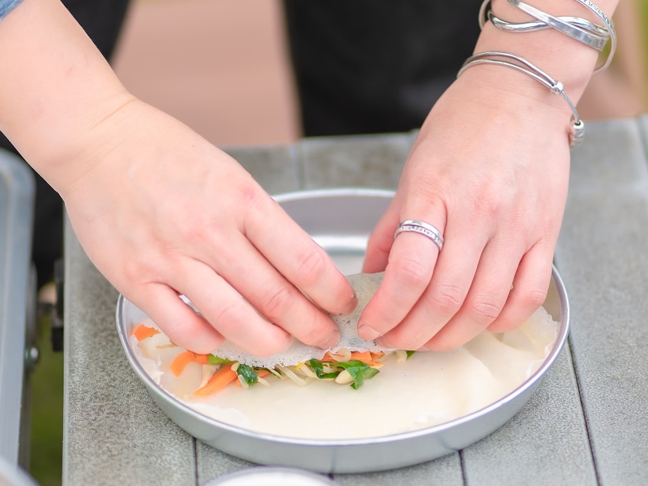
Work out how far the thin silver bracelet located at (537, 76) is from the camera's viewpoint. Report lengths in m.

0.541

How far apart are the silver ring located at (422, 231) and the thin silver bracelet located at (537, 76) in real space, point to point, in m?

0.097

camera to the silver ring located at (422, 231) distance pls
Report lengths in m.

0.508

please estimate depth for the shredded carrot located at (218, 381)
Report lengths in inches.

21.1

